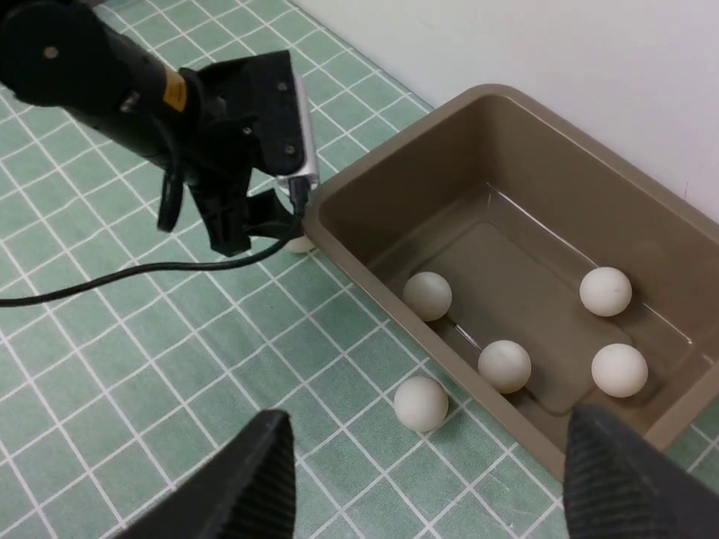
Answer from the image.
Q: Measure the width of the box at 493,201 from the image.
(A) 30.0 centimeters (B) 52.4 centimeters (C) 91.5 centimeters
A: A
